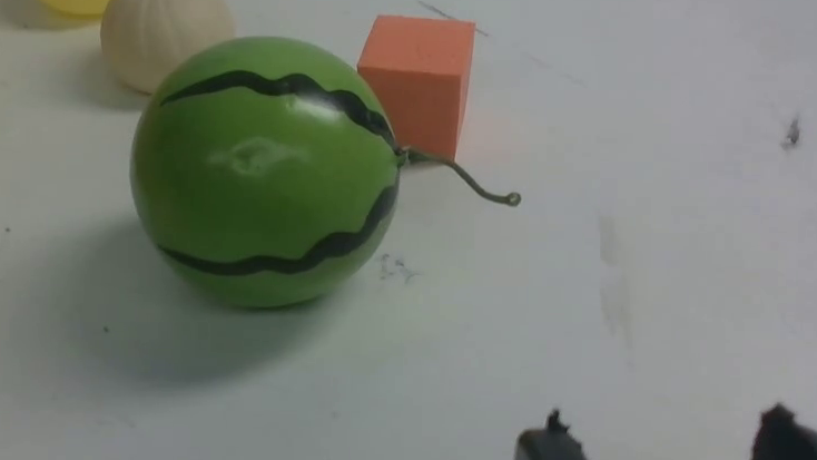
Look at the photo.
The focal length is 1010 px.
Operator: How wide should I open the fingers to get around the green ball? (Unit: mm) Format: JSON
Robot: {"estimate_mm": 70}
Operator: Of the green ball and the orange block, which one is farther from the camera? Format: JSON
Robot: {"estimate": "orange block"}
